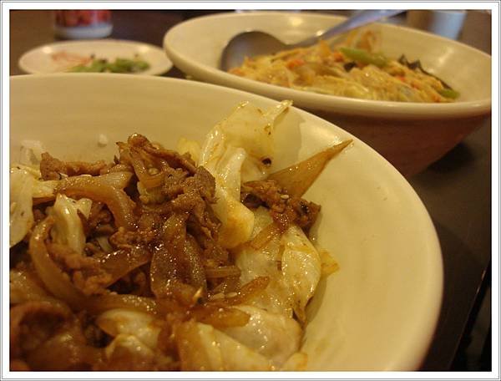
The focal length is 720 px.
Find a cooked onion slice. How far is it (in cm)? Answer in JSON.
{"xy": [51, 268], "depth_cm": 20.3}
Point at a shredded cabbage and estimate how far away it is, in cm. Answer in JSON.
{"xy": [238, 165], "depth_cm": 25.0}
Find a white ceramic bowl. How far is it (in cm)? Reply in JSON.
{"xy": [347, 197], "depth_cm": 23.5}
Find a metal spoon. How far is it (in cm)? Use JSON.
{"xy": [275, 44], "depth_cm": 44.2}
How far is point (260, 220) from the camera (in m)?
0.242
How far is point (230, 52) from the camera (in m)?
0.417
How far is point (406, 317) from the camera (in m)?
0.185
